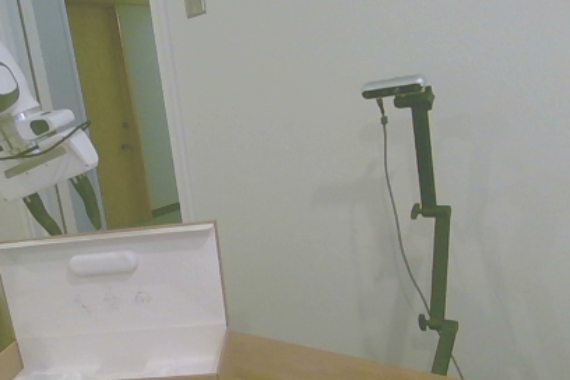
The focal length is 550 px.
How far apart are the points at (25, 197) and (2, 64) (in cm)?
23.3
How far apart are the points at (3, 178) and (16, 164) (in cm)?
4.0
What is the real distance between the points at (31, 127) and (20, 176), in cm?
10.5
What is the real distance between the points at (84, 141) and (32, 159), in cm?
10.1
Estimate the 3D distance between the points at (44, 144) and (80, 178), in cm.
7.6
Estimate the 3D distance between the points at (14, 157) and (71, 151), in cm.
11.4
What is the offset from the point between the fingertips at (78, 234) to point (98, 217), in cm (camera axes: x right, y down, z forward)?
3.9, -2.8, -2.2
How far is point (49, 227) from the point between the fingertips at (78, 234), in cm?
5.3
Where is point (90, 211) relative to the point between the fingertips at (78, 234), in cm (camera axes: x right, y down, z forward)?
2.9, -3.6, -4.2
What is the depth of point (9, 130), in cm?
86.9
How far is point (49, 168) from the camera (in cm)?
90.5
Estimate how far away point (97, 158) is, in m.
0.896
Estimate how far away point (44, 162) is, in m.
0.904
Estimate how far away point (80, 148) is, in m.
0.869
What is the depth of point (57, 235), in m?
0.976
